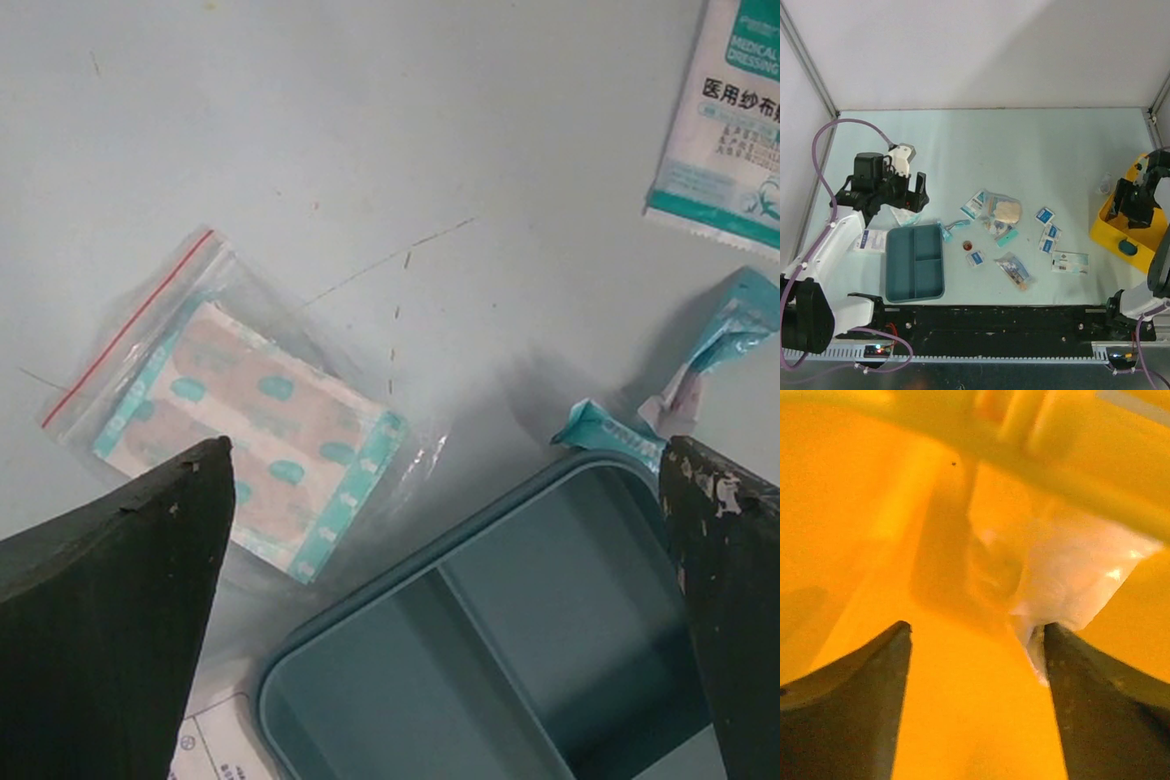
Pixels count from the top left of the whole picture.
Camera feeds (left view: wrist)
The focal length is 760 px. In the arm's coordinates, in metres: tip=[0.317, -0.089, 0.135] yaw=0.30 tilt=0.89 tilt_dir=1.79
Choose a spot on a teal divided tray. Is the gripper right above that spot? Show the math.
Teal divided tray: at (528, 640)
Spot straight below the gripper: (414, 417)
Gap right in the picture ~ 0.041 m
Gap up in the picture ~ -0.083 m
Picture right, in the arm's axes = (cos(yaw), sin(yaw)) = (cos(0.30), sin(0.30)) = (0.955, 0.296)
Picture up, in the arm's axes = (-sin(yaw), cos(yaw)) = (-0.296, 0.955)
Move = gap right * picture right + gap up * picture up = 0.041 * (0.955, 0.296) + (-0.083) * (-0.296, 0.955) = (0.064, -0.067) m
New position = tip + move = (0.317, -0.089) + (0.064, -0.067) = (0.381, -0.156) m
Distance to move = sqrt(0.064**2 + (-0.067)**2) = 0.093 m
Lined up (within 0.02 m)? 0.093 >= 0.02, so no
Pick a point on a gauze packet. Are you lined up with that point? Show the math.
Gauze packet: at (742, 112)
Spot straight below the gripper: (414, 417)
Gap right in the picture ~ 0.125 m
Gap up in the picture ~ 0.114 m
Picture right, in the arm's axes = (cos(yaw), sin(yaw)) = (cos(0.30), sin(0.30)) = (0.955, 0.296)
Picture up, in the arm's axes = (-sin(yaw), cos(yaw)) = (-0.296, 0.955)
Move = gap right * picture right + gap up * picture up = 0.125 * (0.955, 0.296) + 0.114 * (-0.296, 0.955) = (0.086, 0.146) m
New position = tip + move = (0.317, -0.089) + (0.086, 0.146) = (0.403, 0.057) m
Distance to move = sqrt(0.086**2 + 0.146**2) = 0.169 m
Lined up (within 0.02 m)? 0.169 >= 0.02, so no
